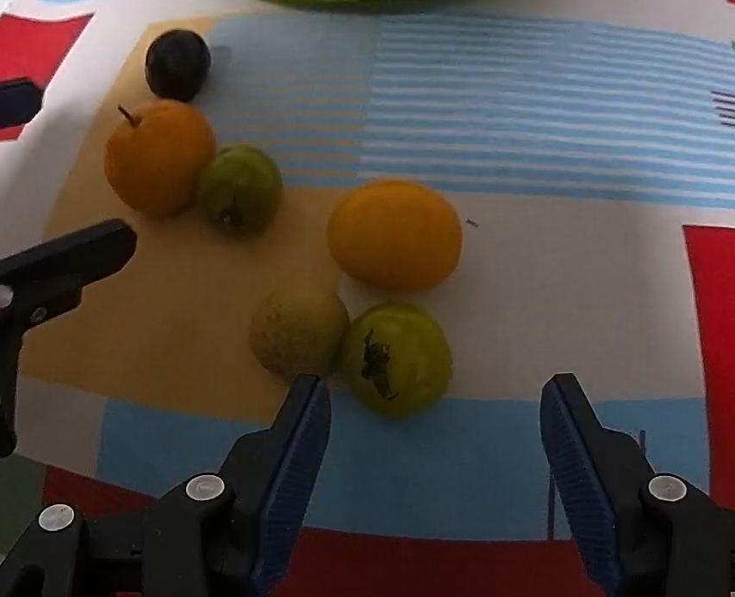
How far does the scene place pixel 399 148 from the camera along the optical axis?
0.178 m

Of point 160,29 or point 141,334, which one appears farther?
point 160,29

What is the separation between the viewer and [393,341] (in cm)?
12.5

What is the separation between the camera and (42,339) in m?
0.165

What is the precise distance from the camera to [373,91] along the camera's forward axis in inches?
7.49

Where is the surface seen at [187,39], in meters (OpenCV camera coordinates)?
(-0.075, -0.100, 0.185)

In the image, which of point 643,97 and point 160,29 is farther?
point 160,29

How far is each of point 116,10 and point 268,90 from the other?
0.137m

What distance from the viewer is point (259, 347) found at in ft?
0.459

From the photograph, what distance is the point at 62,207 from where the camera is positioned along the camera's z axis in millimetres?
188

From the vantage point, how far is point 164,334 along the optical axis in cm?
16.1

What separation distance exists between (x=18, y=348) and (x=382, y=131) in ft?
0.451

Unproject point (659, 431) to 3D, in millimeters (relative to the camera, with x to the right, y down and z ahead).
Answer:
(81, 40, 130)

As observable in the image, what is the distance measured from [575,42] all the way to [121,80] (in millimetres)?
207

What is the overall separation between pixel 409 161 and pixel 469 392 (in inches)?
3.18

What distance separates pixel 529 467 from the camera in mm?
133

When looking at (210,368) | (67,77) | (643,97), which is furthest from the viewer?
(67,77)

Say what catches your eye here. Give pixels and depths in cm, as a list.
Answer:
- dull yellow fruit (299,330): 13.4 cm
